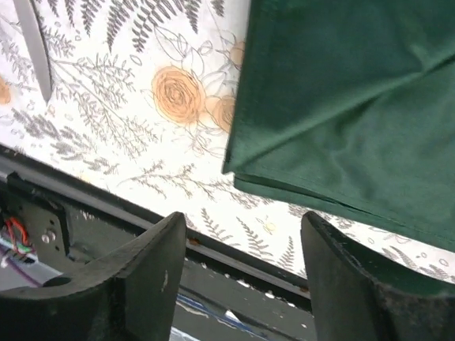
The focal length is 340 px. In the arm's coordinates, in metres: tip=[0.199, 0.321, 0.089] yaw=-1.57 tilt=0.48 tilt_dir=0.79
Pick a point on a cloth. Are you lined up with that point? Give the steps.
Cloth: at (405, 130)
Where the gripper would land: (287, 146)
Gap right in the image ≈ 0.064 m
Gap up in the image ≈ 0.018 m
Image right, in the arm's axes = (cos(yaw), sin(yaw)) = (cos(-1.57), sin(-1.57)) = (0.001, -1.000)
Image up, in the arm's axes = (-sin(yaw), cos(yaw)) = (1.000, 0.001)
Move = gap right · image right + gap up · image up = 0.064 · (0.001, -1.000) + 0.018 · (1.000, 0.001) = (0.018, -0.064) m
New position = tip + move = (0.199, 0.321) + (0.018, -0.064) = (0.217, 0.257) m
Length of the move = √(0.018² + (-0.064)²) = 0.066 m
Lined up (within 0.02 m)? 0.066 ≥ 0.02, so no
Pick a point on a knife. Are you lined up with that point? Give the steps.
Knife: at (26, 11)
Where the gripper would land: (287, 146)
Gap right in the image ≈ -0.191 m
Gap up in the image ≈ 0.072 m
Image right, in the arm's axes = (cos(yaw), sin(yaw)) = (cos(-1.57), sin(-1.57)) = (0.001, -1.000)
Image up, in the arm's axes = (-sin(yaw), cos(yaw)) = (1.000, 0.001)
Move = gap right · image right + gap up · image up = -0.191 · (0.001, -1.000) + 0.072 · (1.000, 0.001) = (0.072, 0.191) m
New position = tip + move = (0.199, 0.321) + (0.072, 0.191) = (0.271, 0.512) m
Length of the move = √(0.072² + 0.191²) = 0.204 m
Lined up (within 0.02 m)? 0.204 ≥ 0.02, so no
